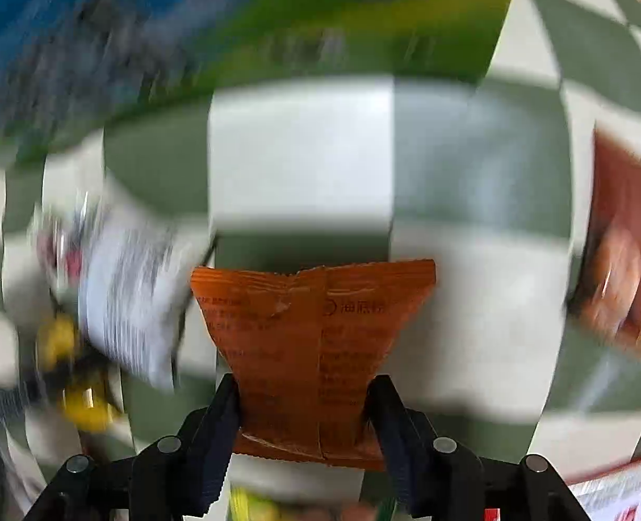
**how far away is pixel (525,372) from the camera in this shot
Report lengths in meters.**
0.092 m.

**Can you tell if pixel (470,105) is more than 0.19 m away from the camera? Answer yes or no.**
No.

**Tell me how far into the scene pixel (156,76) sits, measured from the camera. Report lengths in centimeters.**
11.3 cm.

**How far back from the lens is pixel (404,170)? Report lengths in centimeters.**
10.1 cm.

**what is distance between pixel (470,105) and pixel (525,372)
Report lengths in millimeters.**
94 mm.

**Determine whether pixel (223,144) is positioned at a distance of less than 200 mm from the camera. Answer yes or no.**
Yes.

